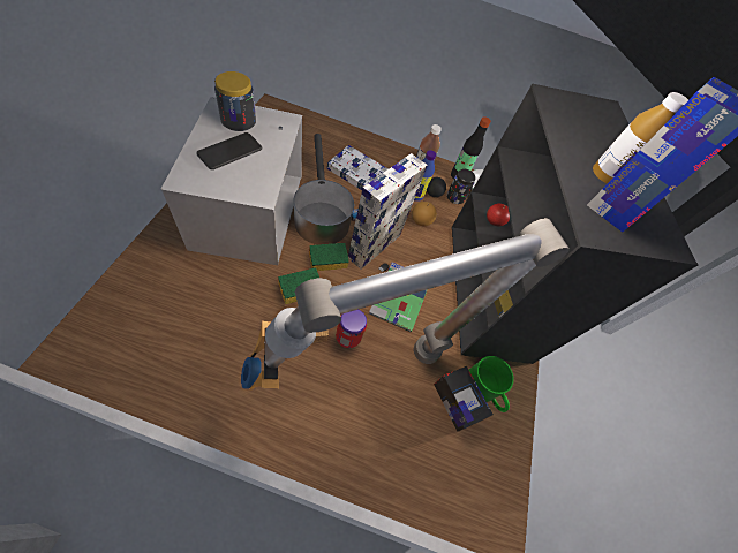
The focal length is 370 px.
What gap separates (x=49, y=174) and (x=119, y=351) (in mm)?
1915

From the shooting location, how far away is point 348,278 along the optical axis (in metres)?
1.046

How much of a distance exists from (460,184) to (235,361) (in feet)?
2.754

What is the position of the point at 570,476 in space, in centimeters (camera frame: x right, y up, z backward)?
(92.8, -92.3, -172.7)

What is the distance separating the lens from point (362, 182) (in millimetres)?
1208

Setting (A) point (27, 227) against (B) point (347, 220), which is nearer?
(B) point (347, 220)

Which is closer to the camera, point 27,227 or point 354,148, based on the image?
point 354,148

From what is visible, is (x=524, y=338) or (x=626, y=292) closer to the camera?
(x=626, y=292)

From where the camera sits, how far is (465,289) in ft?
3.560

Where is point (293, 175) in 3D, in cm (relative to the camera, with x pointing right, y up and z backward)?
(-24.2, 32.3, -119.9)

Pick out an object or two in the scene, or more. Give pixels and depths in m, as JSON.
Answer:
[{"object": "mug", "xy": [494, 379], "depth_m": 0.957}, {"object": "bottle", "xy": [637, 136], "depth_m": 0.590}, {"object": "box", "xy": [671, 154], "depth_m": 0.500}]

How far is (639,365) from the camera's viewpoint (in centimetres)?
210.1

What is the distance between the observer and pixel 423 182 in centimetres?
117.1

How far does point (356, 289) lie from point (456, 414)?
505mm

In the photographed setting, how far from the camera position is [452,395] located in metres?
0.850

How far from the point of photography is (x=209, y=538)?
1394mm

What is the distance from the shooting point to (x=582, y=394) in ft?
6.403

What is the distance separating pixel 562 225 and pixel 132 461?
1.728 metres
